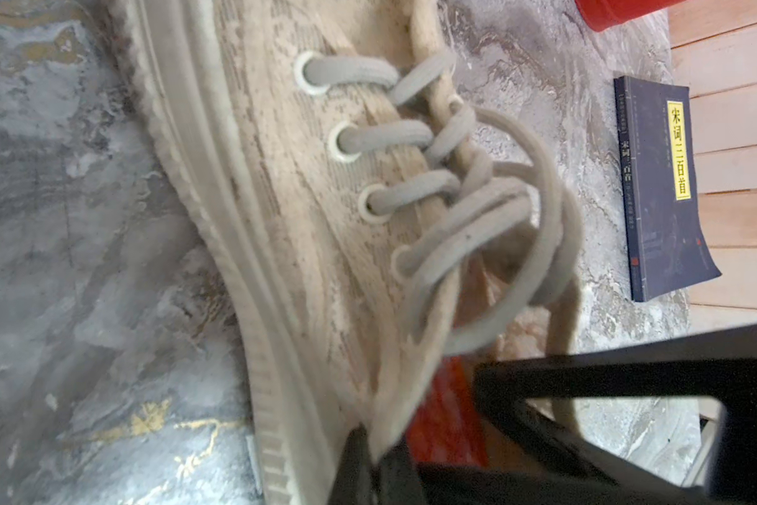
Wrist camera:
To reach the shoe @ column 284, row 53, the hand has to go left.
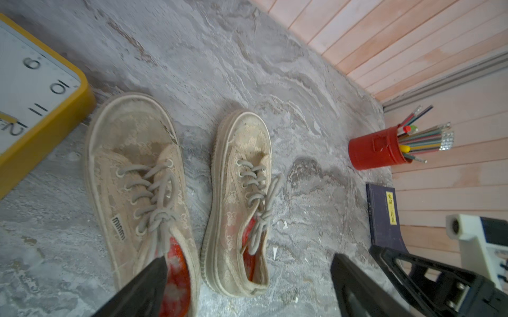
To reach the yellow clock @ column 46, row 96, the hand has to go left.
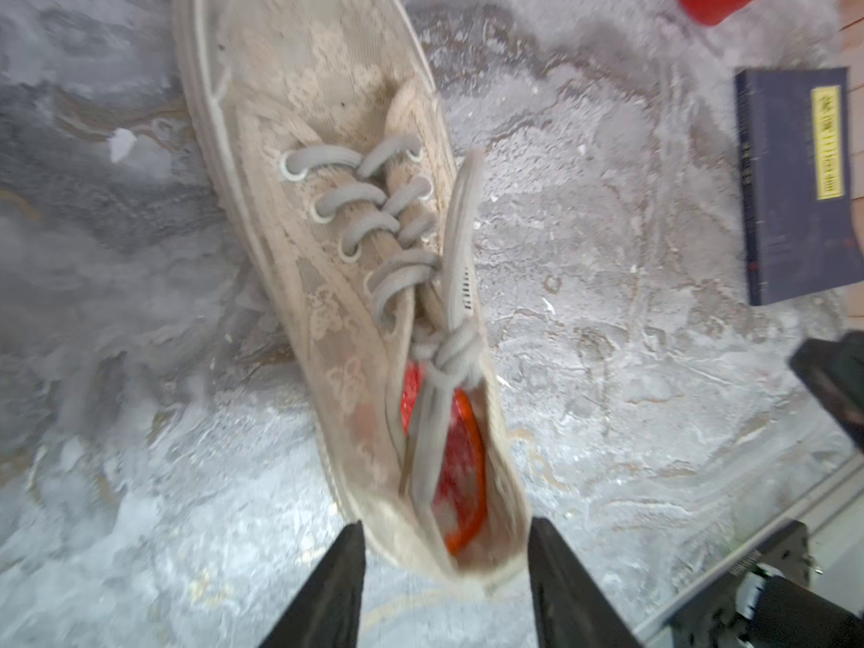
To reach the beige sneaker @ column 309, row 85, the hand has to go left.
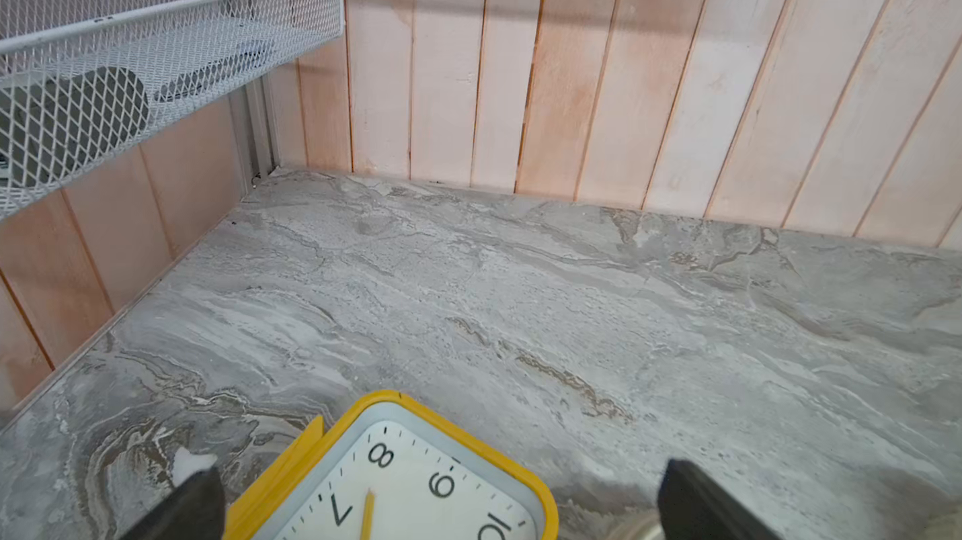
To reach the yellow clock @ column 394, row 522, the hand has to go left.
